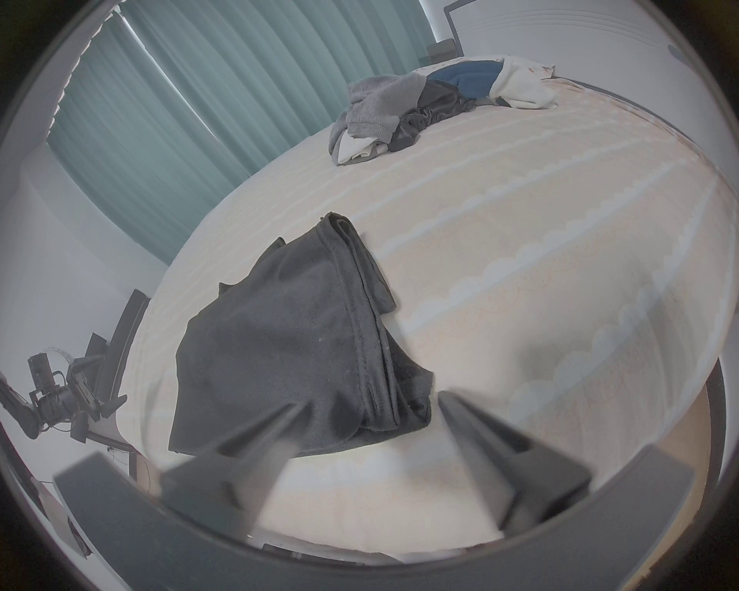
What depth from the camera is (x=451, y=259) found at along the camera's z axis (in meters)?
0.14

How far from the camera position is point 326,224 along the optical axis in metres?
0.16

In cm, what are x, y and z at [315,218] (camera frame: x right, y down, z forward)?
(-7.6, -10.8, 26.5)

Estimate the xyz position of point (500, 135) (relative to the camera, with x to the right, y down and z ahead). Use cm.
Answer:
(19.2, -23.3, 20.8)

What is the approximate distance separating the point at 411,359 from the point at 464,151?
0.27 m

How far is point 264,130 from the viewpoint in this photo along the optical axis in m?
1.07

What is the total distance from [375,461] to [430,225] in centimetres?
18.1

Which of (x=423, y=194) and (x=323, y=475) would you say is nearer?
(x=323, y=475)

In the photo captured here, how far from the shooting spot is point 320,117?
1089mm

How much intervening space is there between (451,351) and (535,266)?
8.3 centimetres

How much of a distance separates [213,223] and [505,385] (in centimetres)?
107.3

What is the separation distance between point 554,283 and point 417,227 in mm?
118

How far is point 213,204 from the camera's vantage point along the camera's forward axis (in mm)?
1413

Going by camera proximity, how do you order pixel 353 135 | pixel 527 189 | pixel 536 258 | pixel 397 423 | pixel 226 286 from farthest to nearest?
pixel 353 135
pixel 226 286
pixel 527 189
pixel 536 258
pixel 397 423

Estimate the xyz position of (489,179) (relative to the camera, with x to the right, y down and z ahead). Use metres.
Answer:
(0.124, -0.120, 0.170)

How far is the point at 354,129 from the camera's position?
0.891 feet

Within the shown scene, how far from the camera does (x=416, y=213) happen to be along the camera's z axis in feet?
0.60

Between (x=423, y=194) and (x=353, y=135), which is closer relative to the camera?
(x=423, y=194)

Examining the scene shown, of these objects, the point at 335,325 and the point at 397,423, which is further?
the point at 335,325

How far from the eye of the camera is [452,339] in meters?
0.11

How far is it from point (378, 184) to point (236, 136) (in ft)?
5.33

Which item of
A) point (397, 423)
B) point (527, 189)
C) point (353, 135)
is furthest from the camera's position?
point (353, 135)

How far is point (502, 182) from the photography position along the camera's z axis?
0.526 feet
